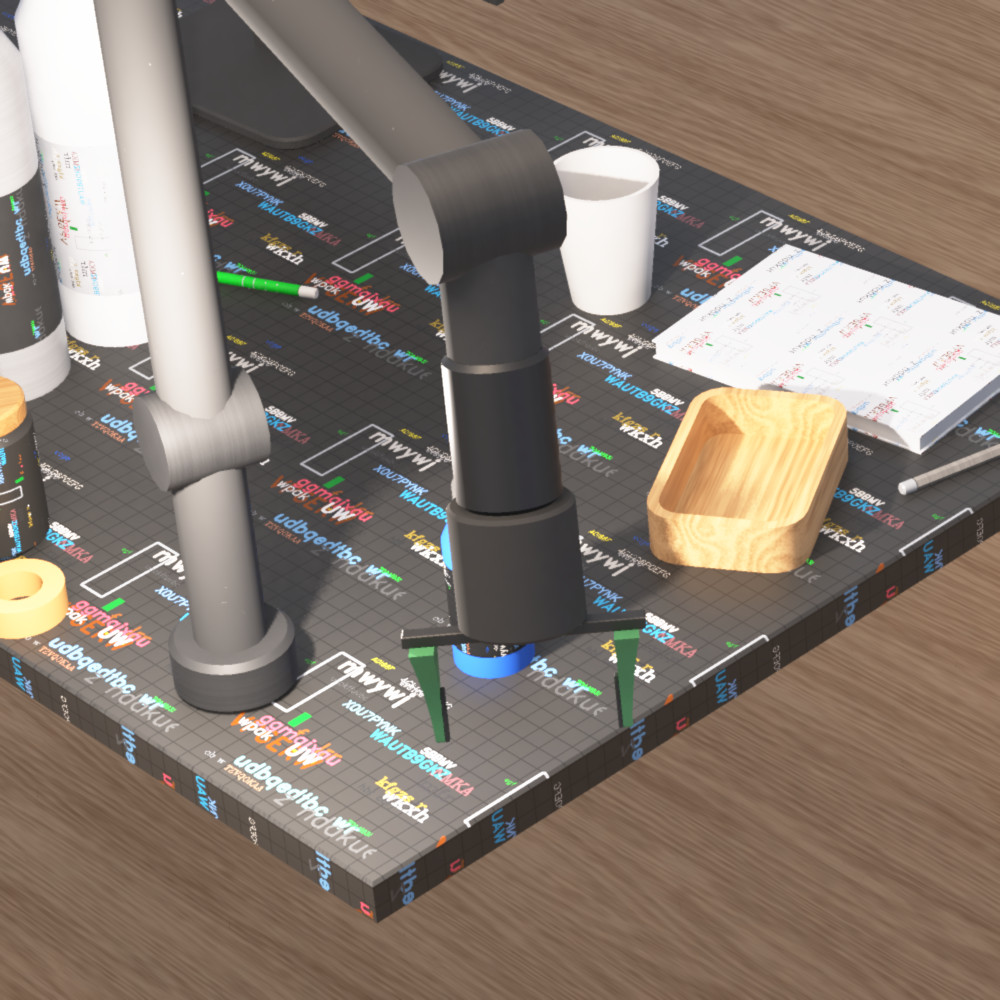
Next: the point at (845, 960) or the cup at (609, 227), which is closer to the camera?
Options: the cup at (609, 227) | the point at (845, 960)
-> the cup at (609, 227)
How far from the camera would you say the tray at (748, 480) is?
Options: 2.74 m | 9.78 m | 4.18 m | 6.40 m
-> 2.74 m
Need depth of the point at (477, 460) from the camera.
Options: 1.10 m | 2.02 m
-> 2.02 m
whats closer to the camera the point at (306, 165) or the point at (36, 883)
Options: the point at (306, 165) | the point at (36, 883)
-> the point at (306, 165)
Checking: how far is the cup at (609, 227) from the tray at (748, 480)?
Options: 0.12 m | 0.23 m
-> 0.23 m
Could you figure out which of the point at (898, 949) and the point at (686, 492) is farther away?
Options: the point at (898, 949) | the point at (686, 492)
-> the point at (898, 949)
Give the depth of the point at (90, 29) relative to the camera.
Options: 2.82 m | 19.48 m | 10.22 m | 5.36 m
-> 2.82 m
